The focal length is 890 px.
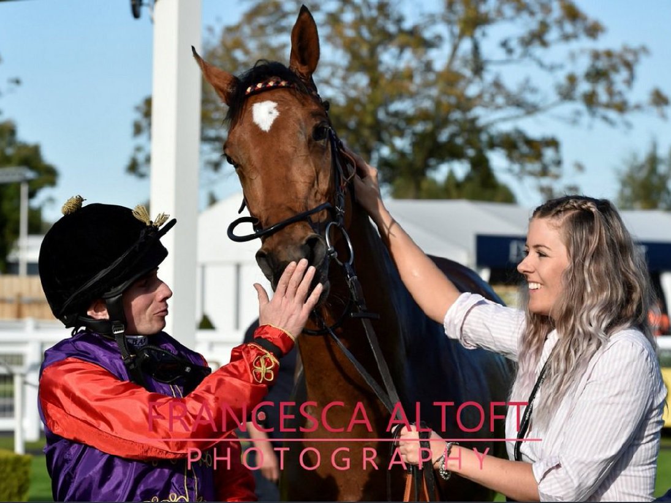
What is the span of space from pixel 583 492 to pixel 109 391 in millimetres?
1084

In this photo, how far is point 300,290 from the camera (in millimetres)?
2160

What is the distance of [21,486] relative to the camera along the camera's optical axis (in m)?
5.74

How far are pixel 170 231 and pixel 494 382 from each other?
6.07 feet

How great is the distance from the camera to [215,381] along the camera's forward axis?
203 cm

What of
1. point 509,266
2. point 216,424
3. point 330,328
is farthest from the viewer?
point 509,266

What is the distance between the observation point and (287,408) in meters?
3.27

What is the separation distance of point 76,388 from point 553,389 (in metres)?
1.10

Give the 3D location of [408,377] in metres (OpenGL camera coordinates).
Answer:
(0.23, -0.40, -2.83)

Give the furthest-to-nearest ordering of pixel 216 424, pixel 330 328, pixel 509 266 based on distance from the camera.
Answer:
pixel 509 266 > pixel 330 328 > pixel 216 424

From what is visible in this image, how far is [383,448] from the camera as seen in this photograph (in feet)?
8.98

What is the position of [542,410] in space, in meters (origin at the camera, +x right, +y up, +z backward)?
(0.49, -0.38, -2.13)

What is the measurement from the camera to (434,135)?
21493 millimetres

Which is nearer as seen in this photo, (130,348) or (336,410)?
(130,348)

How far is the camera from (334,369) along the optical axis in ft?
8.92

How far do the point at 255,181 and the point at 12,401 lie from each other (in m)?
9.27

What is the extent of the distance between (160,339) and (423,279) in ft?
2.83

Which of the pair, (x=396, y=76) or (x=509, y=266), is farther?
(x=396, y=76)

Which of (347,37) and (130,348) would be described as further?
(347,37)

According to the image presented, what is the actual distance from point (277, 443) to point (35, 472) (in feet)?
15.1

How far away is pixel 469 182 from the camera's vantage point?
78.5 ft

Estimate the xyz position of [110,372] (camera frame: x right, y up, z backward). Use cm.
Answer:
(-52, -28, -209)

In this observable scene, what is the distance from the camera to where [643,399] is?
1996 millimetres
